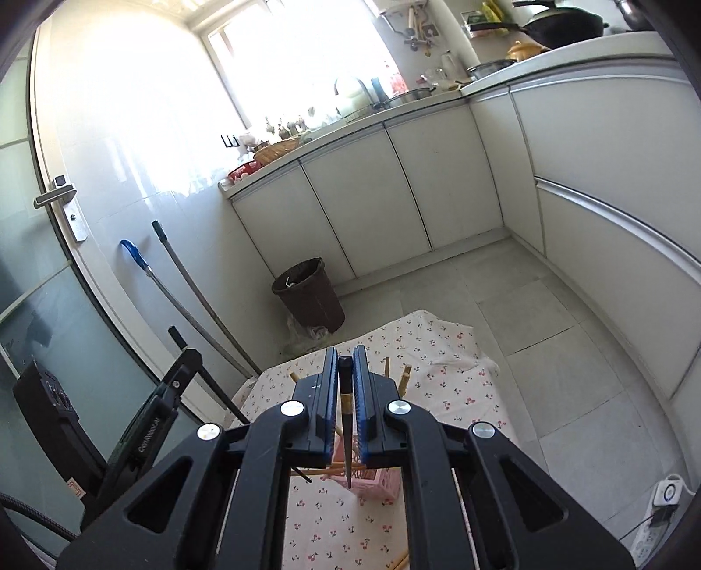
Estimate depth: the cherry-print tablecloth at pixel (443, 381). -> 460 millimeters.
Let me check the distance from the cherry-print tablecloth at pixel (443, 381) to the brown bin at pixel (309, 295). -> 745 millimeters.
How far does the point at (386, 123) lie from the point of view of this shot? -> 980 millimeters.
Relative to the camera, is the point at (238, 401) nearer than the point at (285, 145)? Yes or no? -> Yes.
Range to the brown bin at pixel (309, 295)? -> 1111 millimeters.
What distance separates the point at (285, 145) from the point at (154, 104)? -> 700 millimeters.
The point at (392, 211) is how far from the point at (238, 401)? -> 987 millimeters.
